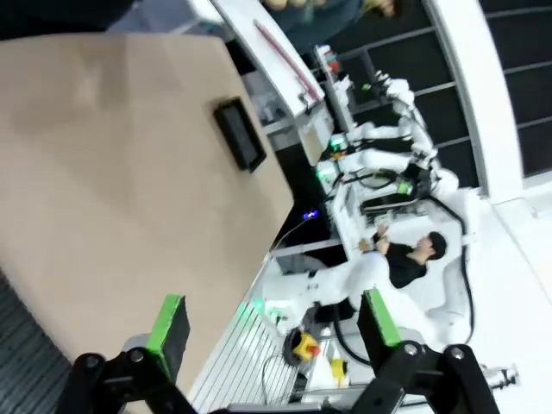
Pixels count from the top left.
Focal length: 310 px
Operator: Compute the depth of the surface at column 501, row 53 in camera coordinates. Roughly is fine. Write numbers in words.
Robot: Three hundred forty centimetres
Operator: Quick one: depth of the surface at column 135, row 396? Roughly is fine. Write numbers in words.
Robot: Nine centimetres
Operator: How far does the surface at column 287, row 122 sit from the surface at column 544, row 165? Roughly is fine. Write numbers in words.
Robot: Five hundred fourteen centimetres
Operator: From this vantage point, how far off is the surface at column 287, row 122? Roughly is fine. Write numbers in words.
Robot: One hundred eighty-seven centimetres
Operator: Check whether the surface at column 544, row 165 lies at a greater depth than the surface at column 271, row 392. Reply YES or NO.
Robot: YES
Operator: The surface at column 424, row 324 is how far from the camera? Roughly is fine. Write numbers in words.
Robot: Eighty-six centimetres
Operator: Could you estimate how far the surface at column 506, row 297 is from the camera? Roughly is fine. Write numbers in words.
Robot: Two hundred eighty-eight centimetres
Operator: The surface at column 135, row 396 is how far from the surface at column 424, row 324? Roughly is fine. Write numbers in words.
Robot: Ninety-seven centimetres
